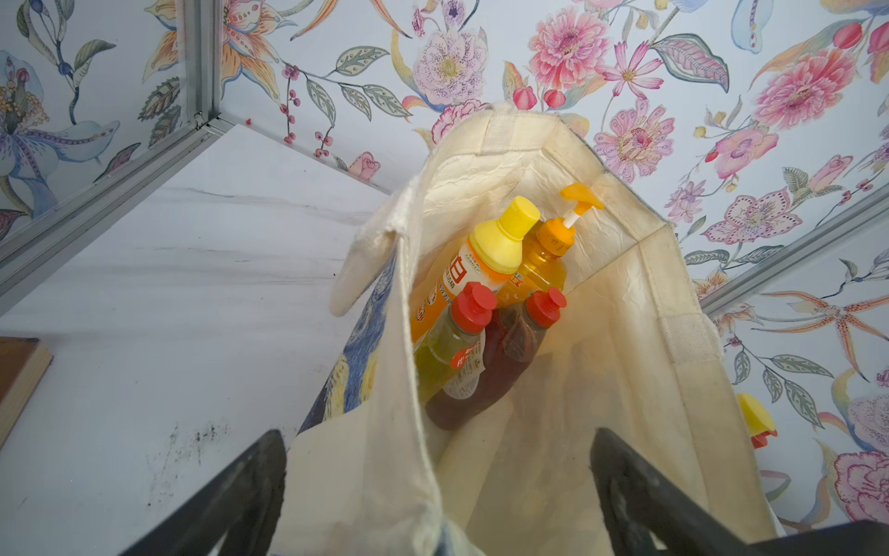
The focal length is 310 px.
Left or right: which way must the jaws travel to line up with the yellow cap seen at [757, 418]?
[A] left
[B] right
[B]
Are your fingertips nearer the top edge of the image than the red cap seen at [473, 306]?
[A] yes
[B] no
[B]
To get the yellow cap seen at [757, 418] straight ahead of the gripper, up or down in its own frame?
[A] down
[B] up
[A]
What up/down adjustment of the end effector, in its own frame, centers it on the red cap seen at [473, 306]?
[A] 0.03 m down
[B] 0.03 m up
[A]
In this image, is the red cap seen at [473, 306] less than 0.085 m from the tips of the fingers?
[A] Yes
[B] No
[B]
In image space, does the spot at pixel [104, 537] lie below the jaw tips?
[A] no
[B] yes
[B]
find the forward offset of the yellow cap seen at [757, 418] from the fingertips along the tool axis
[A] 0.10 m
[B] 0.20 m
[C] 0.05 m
[A]
